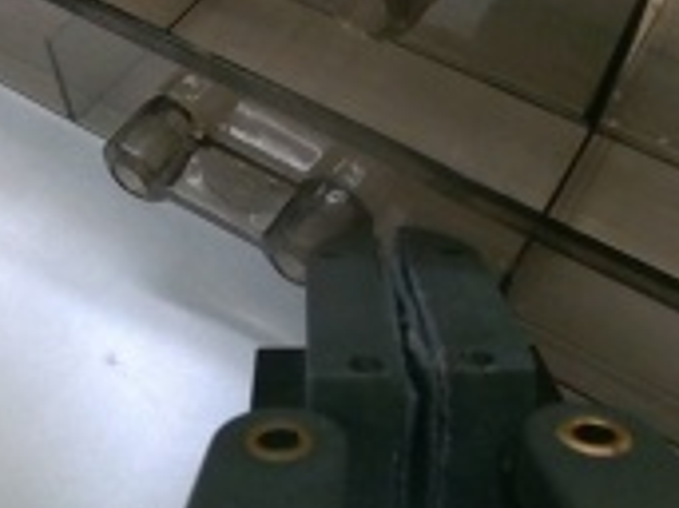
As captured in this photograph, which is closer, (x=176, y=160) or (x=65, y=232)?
(x=176, y=160)

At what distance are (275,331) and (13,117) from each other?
0.059m

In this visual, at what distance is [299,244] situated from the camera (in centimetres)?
9.7

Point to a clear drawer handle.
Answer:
(240, 180)

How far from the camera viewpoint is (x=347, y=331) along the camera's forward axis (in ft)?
0.249

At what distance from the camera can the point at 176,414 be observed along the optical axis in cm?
11.4

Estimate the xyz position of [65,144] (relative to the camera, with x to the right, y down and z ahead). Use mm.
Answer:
(-44, -18, 137)

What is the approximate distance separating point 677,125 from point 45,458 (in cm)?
8.5

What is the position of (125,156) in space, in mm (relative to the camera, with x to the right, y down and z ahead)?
(-25, -11, 101)

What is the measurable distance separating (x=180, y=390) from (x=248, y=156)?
0.114 ft

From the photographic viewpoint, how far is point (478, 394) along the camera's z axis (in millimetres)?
70

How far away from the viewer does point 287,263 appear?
99 mm

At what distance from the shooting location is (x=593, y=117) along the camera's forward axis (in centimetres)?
8.6

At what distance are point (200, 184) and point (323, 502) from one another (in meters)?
0.056

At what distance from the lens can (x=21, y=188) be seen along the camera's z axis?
13.3cm

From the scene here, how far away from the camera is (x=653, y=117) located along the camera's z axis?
3.39 inches

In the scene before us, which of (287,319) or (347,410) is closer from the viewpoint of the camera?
(347,410)

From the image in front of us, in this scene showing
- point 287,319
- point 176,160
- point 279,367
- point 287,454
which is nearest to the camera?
point 287,454
